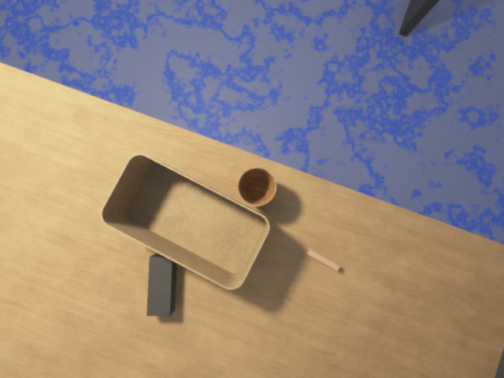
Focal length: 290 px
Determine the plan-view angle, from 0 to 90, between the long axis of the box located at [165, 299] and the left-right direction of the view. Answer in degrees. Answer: 89°.
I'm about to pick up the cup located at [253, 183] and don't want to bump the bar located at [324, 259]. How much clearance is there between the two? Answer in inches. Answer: 5.1 in.
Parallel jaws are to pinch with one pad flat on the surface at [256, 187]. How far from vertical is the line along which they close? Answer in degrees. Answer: 0°.
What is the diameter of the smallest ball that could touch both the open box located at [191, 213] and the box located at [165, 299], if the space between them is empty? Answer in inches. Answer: 0.6 in.
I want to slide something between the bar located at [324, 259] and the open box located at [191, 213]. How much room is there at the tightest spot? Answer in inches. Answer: 3.7 in.
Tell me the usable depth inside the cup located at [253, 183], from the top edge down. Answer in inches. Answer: 2.7 in.
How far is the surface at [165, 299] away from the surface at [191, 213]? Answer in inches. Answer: 6.6 in.
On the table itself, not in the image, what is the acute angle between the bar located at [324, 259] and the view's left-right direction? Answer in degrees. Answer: 30°.
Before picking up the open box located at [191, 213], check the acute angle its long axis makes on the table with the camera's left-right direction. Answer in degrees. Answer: 27°.
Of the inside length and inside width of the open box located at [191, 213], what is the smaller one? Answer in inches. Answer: 5.1 in.
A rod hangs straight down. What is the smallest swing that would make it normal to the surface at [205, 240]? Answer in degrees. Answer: 0°.
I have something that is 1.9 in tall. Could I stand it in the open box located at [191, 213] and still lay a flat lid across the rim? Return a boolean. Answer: True
